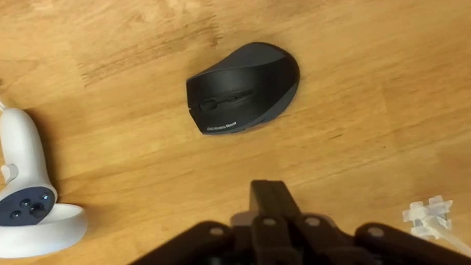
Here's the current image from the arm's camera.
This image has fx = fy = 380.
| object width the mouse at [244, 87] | 2.6 inches. |
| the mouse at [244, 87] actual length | 4.0 inches. |
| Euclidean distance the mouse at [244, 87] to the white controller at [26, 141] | 8.0 inches. |
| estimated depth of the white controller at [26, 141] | 13.7 inches. |
